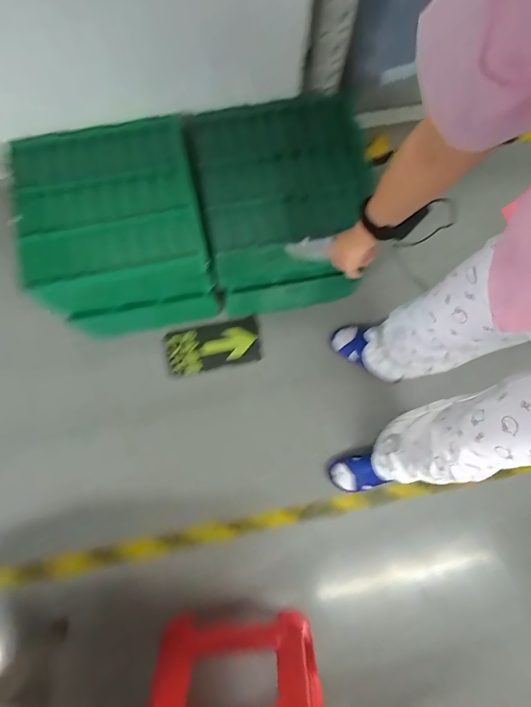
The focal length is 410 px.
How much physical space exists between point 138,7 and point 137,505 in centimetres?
108.7

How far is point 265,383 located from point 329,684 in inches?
28.71

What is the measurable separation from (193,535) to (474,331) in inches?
31.73

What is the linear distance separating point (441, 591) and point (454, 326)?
2.445 feet

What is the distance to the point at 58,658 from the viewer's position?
2.914 ft

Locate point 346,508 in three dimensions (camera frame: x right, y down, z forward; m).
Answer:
(0.213, 0.408, 1.065)

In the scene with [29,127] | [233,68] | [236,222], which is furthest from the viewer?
[233,68]

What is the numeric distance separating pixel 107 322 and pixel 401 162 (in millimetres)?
765

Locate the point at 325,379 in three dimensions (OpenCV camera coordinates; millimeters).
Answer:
(165, 72, 1123)

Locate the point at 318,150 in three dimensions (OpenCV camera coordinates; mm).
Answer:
(121, -459, 917)

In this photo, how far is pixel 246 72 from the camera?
1.126 m

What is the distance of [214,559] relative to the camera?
102.6cm

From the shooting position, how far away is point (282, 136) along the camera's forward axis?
919mm

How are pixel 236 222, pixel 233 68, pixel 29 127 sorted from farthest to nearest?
pixel 233 68 → pixel 29 127 → pixel 236 222

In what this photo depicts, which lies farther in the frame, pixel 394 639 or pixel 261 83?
pixel 261 83

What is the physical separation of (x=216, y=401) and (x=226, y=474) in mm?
196

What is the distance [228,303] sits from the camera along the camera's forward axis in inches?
40.91

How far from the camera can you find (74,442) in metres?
1.017

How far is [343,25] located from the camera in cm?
86.0

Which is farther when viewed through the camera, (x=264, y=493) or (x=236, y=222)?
(x=264, y=493)

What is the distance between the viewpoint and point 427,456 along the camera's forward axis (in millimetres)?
869

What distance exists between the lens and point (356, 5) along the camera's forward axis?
2.732ft
